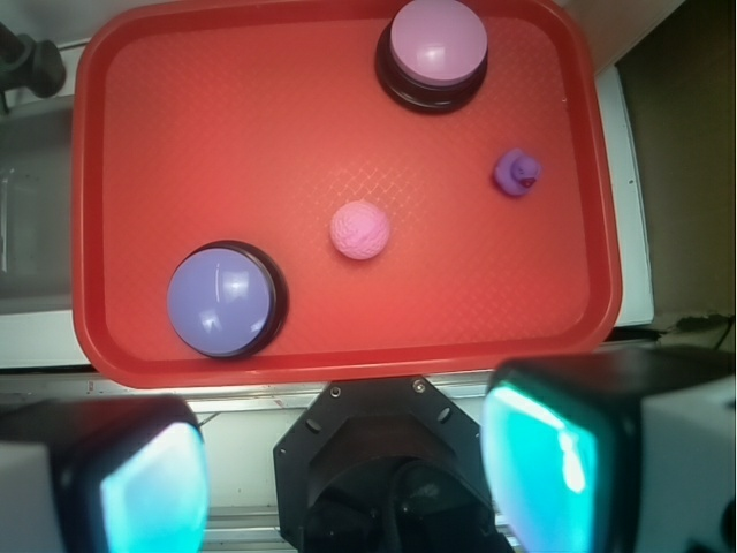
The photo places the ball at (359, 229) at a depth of 0.262m.
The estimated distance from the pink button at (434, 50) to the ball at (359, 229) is 0.137m.
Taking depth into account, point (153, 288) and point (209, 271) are 0.071m apart.
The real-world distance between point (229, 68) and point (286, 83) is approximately 0.047m.
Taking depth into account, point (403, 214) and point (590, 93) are 0.173m apart.
